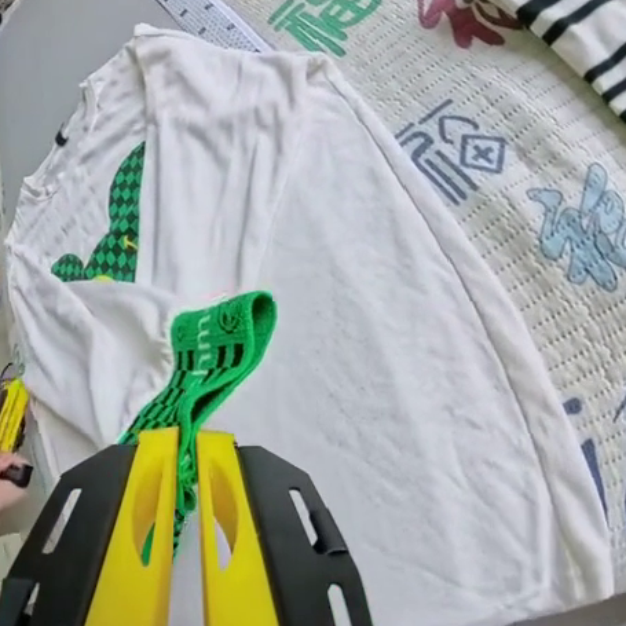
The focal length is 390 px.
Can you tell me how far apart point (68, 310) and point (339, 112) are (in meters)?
0.411

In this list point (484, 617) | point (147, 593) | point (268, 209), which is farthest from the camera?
point (268, 209)

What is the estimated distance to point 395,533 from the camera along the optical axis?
25.3 cm

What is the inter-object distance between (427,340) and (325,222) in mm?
118

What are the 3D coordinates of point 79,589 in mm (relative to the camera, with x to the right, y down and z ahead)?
(-41, 49, 49)

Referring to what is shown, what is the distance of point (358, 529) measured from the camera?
263mm

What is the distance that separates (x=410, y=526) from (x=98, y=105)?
2.085 ft

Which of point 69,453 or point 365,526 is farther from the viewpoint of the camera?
point 69,453

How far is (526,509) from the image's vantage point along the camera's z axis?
0.758ft

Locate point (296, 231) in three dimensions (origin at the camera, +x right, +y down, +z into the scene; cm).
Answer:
(-1.2, -6.6, 32.7)

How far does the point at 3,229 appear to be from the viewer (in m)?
0.670

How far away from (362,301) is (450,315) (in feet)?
0.208

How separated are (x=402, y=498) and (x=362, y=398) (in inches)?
3.04

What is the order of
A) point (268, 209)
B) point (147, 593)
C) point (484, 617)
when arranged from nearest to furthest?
point (147, 593) < point (484, 617) < point (268, 209)

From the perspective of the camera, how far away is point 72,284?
18.42 inches

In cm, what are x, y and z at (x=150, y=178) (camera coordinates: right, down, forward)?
(-16.1, -15.4, 39.7)

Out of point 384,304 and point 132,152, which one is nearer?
point 384,304

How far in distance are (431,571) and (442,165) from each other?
0.965 feet

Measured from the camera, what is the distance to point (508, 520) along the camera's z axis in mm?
232

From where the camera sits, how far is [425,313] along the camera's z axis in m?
0.282

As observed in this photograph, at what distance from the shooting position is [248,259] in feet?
1.096

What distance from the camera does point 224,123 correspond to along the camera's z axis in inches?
14.35

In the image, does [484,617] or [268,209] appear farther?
[268,209]
